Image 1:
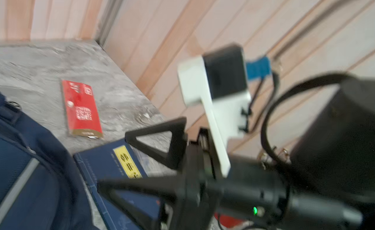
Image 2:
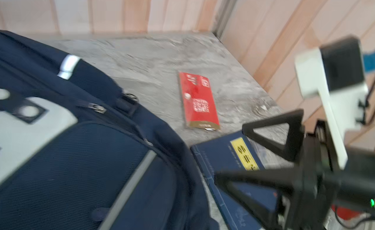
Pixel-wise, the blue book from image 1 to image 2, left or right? right
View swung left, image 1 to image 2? yes
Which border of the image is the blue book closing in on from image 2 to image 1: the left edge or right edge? left edge
